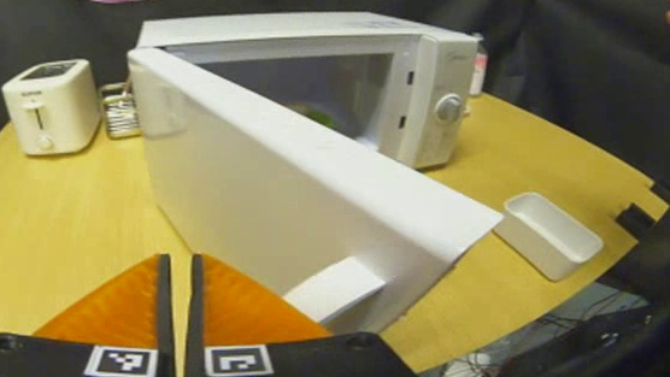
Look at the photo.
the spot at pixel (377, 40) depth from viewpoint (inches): 16.7
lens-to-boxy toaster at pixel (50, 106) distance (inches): 17.3
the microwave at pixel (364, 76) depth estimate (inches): 21.1
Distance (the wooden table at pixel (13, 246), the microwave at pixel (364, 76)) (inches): 20.8
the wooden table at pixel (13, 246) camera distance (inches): 12.6
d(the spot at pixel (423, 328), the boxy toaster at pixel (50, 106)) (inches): 23.3
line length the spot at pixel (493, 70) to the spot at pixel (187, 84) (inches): 45.9
